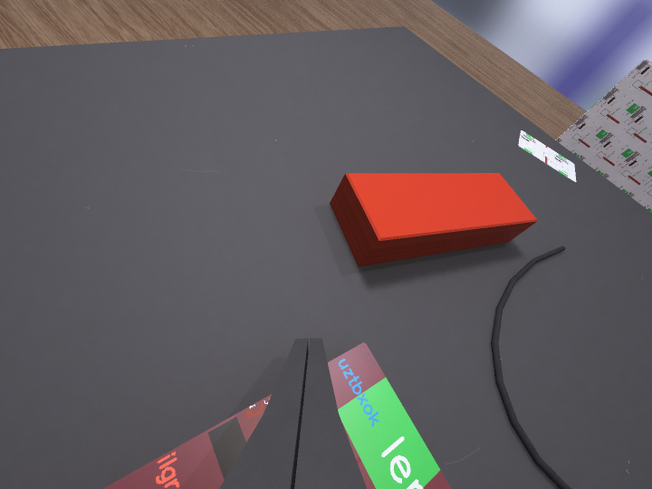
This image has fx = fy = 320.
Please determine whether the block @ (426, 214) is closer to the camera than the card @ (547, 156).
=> yes
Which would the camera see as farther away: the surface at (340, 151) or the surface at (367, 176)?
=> surface at (340, 151)
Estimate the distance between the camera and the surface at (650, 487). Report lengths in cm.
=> 18.5
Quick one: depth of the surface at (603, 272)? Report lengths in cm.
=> 30.3
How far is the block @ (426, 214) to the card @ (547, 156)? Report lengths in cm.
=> 32.5
